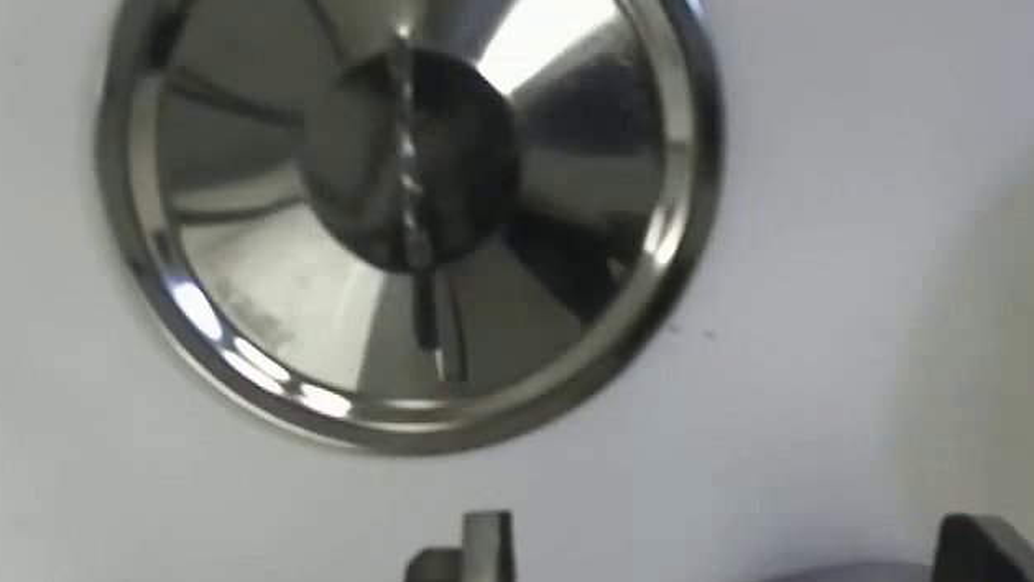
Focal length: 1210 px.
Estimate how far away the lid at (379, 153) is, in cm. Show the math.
Real size ≈ 10.0 cm
Edges: (99, 153), (717, 153)
Size in the image = 717 - 99 = 618 px
Depth = focal length × real size / size in the image = 1210 × 10.0 / 618 = 19.6 cm
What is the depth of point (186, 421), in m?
0.209
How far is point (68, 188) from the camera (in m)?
0.195
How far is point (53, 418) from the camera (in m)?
0.208
